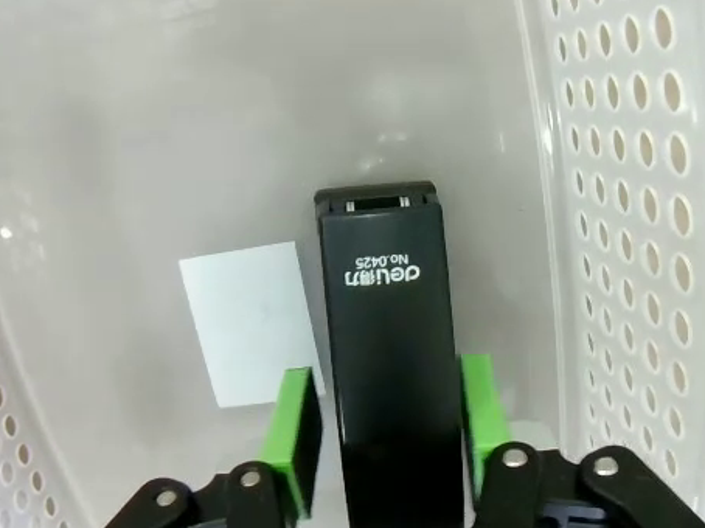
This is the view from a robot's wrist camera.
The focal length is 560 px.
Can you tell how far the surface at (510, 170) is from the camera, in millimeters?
I'd say 155 millimeters.
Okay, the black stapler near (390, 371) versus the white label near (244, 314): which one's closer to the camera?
The black stapler is the nearer one.
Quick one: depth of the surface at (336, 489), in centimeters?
Its depth is about 18.4 centimeters.
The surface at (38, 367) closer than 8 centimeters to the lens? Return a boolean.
False
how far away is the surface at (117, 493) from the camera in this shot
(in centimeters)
Approximately 18.7 centimeters.
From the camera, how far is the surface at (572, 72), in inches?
The depth is 5.1 inches.
